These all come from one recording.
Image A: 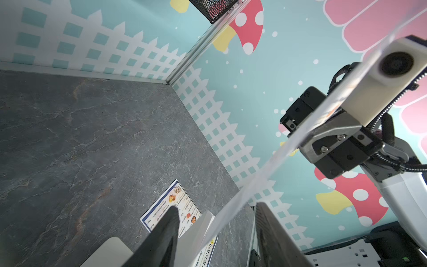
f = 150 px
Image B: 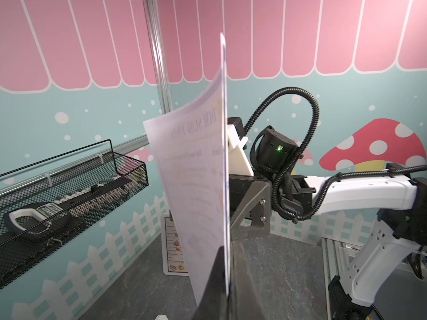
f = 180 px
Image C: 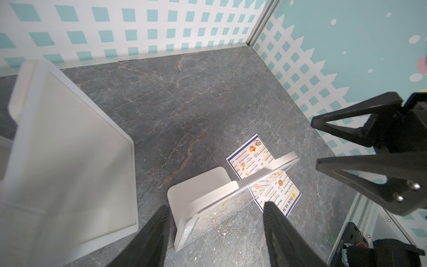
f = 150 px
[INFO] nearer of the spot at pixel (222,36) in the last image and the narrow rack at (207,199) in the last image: the narrow rack at (207,199) in the last image
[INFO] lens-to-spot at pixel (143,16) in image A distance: 416 mm
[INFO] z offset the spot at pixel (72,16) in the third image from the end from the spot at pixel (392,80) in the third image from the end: 167 mm
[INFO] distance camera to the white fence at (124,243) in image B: 770 mm
